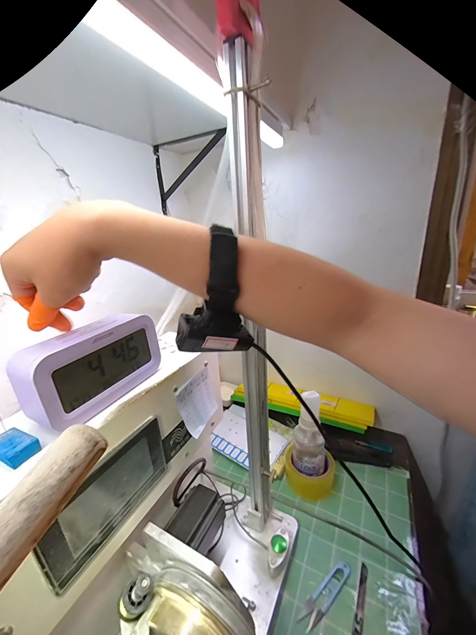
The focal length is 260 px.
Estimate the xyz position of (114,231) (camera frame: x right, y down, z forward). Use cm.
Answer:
(-9.3, -6.5, 20.0)

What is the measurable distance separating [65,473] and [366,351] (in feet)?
0.738

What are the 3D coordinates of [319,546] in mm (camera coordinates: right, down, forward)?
(136, 383, 441)

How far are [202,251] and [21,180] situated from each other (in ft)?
1.282

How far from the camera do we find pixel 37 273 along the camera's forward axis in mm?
209

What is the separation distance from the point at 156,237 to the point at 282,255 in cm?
10.5

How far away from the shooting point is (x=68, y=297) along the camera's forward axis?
228mm

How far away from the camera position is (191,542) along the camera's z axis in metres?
0.354

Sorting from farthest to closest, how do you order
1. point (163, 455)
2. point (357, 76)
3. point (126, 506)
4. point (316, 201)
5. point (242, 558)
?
point (316, 201), point (242, 558), point (357, 76), point (163, 455), point (126, 506)

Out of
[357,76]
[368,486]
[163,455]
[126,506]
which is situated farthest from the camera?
[368,486]

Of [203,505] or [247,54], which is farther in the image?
[203,505]

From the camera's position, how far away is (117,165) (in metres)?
0.540

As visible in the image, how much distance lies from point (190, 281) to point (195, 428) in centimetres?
22.9

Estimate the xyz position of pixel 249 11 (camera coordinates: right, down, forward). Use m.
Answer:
(0.011, -0.277, 0.238)

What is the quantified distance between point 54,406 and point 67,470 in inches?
5.19

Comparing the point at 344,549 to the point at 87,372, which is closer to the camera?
the point at 87,372

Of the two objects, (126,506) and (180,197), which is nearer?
(126,506)

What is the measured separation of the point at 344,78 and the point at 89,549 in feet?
2.275

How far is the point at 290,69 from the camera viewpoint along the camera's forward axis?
576 mm

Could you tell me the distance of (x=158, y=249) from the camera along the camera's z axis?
213mm

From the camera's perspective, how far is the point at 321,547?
439 mm

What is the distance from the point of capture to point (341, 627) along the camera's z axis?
35.3 cm

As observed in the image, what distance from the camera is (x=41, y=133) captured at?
0.412m
